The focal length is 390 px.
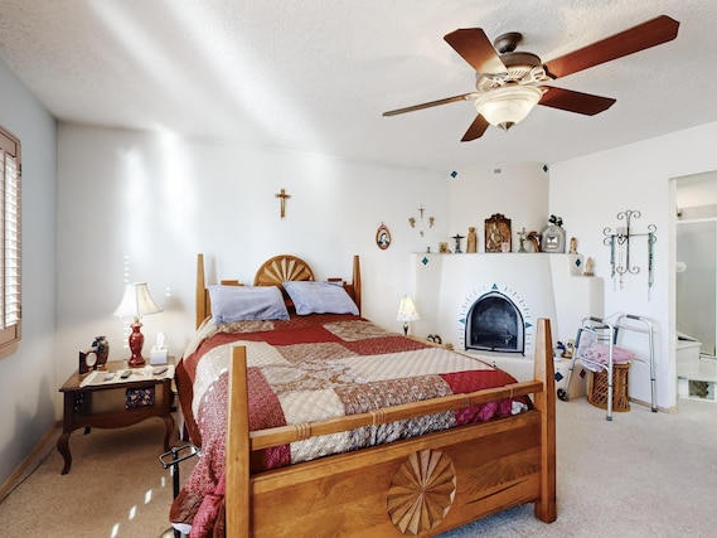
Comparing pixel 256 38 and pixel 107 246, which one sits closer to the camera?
pixel 256 38

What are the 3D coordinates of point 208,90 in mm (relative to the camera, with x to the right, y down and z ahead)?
(-1005, -1202, 2640)

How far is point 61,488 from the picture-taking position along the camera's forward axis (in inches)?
91.0

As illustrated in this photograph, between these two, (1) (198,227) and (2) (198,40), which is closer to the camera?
(2) (198,40)

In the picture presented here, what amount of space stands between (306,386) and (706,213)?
20.4 feet

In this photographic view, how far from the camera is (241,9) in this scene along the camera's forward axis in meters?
1.80

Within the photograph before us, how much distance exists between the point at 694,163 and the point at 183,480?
4638mm

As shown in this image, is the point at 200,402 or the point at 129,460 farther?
the point at 129,460

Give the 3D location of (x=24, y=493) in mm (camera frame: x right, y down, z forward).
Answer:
(-1898, 1276, 2256)

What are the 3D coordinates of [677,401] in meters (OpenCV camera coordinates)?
(3.10, 1.28, 3.73)

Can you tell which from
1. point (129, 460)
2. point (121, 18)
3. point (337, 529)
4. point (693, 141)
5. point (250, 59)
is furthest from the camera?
point (693, 141)

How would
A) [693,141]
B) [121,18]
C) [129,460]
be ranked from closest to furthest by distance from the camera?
[121,18], [129,460], [693,141]

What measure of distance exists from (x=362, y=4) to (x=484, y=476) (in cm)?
223

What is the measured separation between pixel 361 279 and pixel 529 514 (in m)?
2.73

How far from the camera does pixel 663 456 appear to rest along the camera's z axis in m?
2.68

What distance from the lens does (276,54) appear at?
85.8 inches

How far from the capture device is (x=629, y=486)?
2.31 metres

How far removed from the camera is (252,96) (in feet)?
8.97

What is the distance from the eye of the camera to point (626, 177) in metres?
3.82

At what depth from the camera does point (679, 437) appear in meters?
2.98

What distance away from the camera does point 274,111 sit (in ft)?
9.83

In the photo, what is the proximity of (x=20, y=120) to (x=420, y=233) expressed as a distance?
12.1 ft

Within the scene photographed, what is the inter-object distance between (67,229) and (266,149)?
186 centimetres
